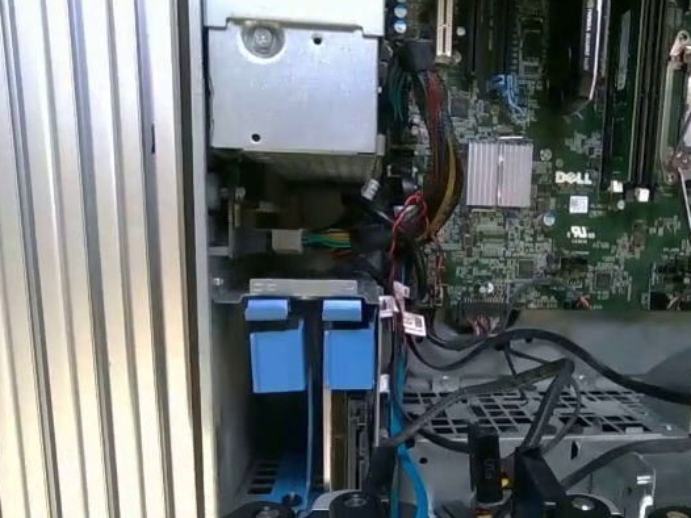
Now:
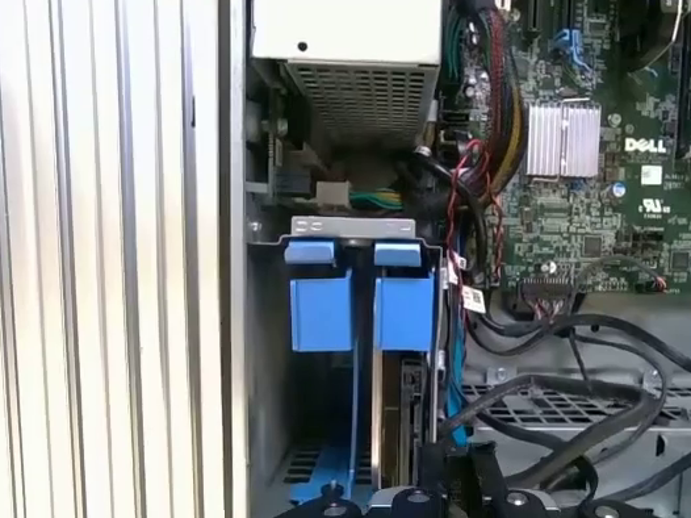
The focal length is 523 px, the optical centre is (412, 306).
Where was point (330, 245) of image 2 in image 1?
[284, 303]
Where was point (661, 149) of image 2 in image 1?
[587, 181]
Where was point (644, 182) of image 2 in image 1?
[572, 210]
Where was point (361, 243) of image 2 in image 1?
[311, 298]
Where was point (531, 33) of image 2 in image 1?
[470, 76]
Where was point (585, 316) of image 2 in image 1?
[518, 331]
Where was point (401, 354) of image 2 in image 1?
[347, 392]
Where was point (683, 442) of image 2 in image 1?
[594, 447]
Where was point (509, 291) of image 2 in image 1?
[451, 308]
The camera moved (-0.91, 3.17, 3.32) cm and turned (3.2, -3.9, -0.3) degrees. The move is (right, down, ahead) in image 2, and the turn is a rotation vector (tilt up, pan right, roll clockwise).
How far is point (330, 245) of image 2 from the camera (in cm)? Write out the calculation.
Match in image 1: (284, 303)
Lens distortion: small
Without the rotation = (284, 303) rotated by (-3.2, 3.9, 0.3) degrees = (321, 332)
Shift in y = 332 - 245 = 87 px
Pixels from centre = 332 - 306 = 26 px
Depth = (focal length × move down - pixels from centre × move ahead) / shift = (523 × 3.17 - 26 × 3.32) / 87 = (1657.91 - 86.32) / 87 = 1571.59 / 87 = 18.1 cm
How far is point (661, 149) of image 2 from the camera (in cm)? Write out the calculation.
Match in image 1: (587, 181)
Lens distortion: small
Without the rotation = (587, 181) rotated by (-3.2, 3.9, 0.3) degrees = (626, 210)
Shift in y = 210 - 149 = 61 px
Pixels from centre = 210 - 306 = -96 px
Depth = (focal length × move down - pixels from centre × move ahead) / shift = (523 × 3.17 - (-96) × 3.32) / 61 = (1657.91 - (-318.72)) / 61 = 1976.63 / 61 = 32.4 cm
